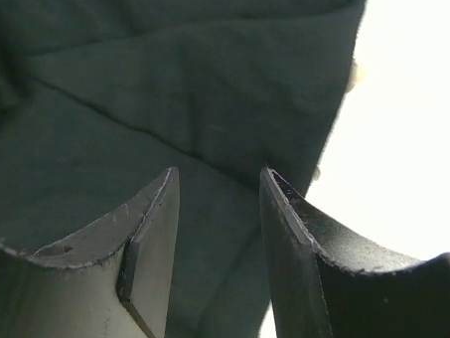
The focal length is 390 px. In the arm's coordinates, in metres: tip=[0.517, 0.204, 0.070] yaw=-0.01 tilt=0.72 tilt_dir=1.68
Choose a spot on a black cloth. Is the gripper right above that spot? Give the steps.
Black cloth: pixel (86, 50)
Where the gripper would land: (227, 155)
Gap right in the picture ≈ -0.067 m
Gap up in the picture ≈ 0.050 m
Picture right, in the arm's axes = (cos(yaw), sin(yaw)) = (cos(-0.01), sin(-0.01)) = (1.000, -0.010)
Picture up, in the arm's axes = (-sin(yaw), cos(yaw)) = (0.010, 1.000)
Move = gap right × picture right + gap up × picture up = -0.067 × (1.000, -0.010) + 0.050 × (0.010, 1.000) = (-0.067, 0.051) m
Goal = tip + move = (0.517, 0.204) + (-0.067, 0.051) = (0.450, 0.255) m
Distance to move = √((-0.067)² + 0.051²) = 0.084 m
Lined up (within 0.02 m)? 0.084 ≥ 0.02, so no
